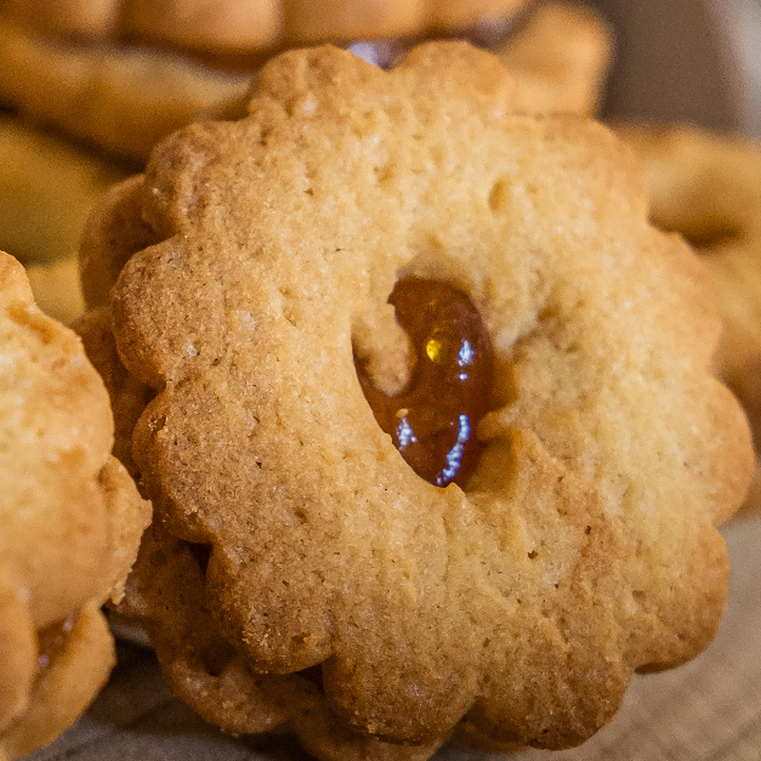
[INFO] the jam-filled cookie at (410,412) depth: 0.191 metres
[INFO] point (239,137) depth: 0.193 metres
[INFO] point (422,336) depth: 0.192 metres
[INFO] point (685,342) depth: 0.196 metres
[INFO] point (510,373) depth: 0.193 metres
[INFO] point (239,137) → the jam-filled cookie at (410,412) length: 0.024 metres
